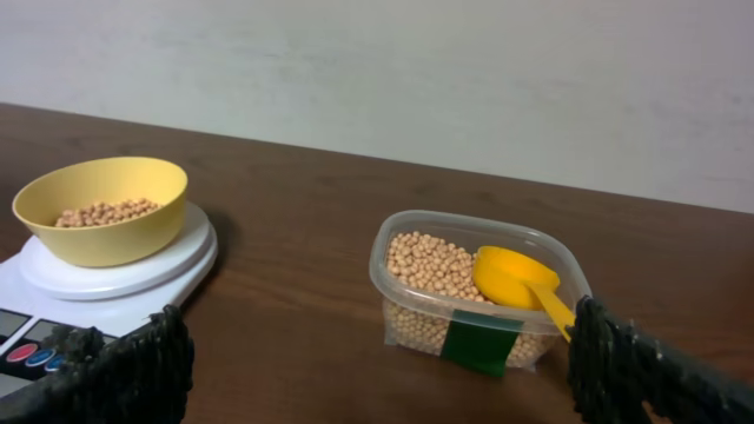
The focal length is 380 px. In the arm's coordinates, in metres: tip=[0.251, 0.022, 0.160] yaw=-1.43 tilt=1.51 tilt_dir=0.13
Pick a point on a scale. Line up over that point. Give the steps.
Scale: at (55, 293)
Spot straight below the gripper: below the picture
Offset right in the picture: about -0.228 m
Offset up in the picture: about 0.151 m
Picture right, in the arm's axes = (cos(yaw), sin(yaw)) = (cos(-1.43), sin(-1.43)) = (0.140, -0.990)
Picture up, in the arm's axes = (-sin(yaw), cos(yaw)) = (0.990, 0.140)
Move = offset right * picture right + offset up * picture up = -0.228 * (0.140, -0.990) + 0.151 * (0.990, 0.140) = (0.118, 0.247) m
Goal = tip + move = (0.251, 0.022) + (0.118, 0.247) = (0.369, 0.269) m
Length of the move = sqrt(0.118^2 + 0.247^2) = 0.274 m
Lined up already (within 0.02 m)? 0.274 >= 0.02, so no
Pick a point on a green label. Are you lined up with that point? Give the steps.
Green label: at (477, 346)
Spot straight below the gripper: below the picture
Offset right in the picture: about 0.084 m
Offset up in the picture: about 0.127 m
Picture right, in the arm's axes = (cos(yaw), sin(yaw)) = (cos(-1.43), sin(-1.43)) = (0.140, -0.990)
Picture up, in the arm's axes = (-sin(yaw), cos(yaw)) = (0.990, 0.140)
Move = offset right * picture right + offset up * picture up = 0.084 * (0.140, -0.990) + 0.127 * (0.990, 0.140) = (0.137, -0.065) m
Goal = tip + move = (0.251, 0.022) + (0.137, -0.065) = (0.388, -0.043) m
Length of the move = sqrt(0.137^2 + (-0.065)^2) = 0.152 m
Lined up (within 0.02 m)? 0.152 >= 0.02, so no
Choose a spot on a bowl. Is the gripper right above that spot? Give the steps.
Bowl: at (111, 180)
Spot straight below the gripper: below the picture
Offset right in the picture: about -0.234 m
Offset up in the picture: about 0.247 m
Picture right, in the arm's axes = (cos(yaw), sin(yaw)) = (cos(-1.43), sin(-1.43)) = (0.140, -0.990)
Picture up, in the arm's axes = (-sin(yaw), cos(yaw)) = (0.990, 0.140)
Move = offset right * picture right + offset up * picture up = -0.234 * (0.140, -0.990) + 0.247 * (0.990, 0.140) = (0.212, 0.266) m
Goal = tip + move = (0.251, 0.022) + (0.212, 0.266) = (0.463, 0.288) m
Length of the move = sqrt(0.212^2 + 0.266^2) = 0.340 m
Lined up (within 0.02 m)? 0.340 >= 0.02, so no
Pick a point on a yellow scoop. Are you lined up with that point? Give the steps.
Yellow scoop: at (514, 280)
Spot straight below the gripper: below the picture
Offset right in the picture: about 0.106 m
Offset up in the picture: about 0.149 m
Picture right, in the arm's axes = (cos(yaw), sin(yaw)) = (cos(-1.43), sin(-1.43)) = (0.140, -0.990)
Picture up, in the arm's axes = (-sin(yaw), cos(yaw)) = (0.990, 0.140)
Move = offset right * picture right + offset up * picture up = 0.106 * (0.140, -0.990) + 0.149 * (0.990, 0.140) = (0.162, -0.084) m
Goal = tip + move = (0.251, 0.022) + (0.162, -0.084) = (0.413, -0.062) m
Length of the move = sqrt(0.162^2 + (-0.084)^2) = 0.182 m
Lined up (within 0.02 m)? 0.182 >= 0.02, so no
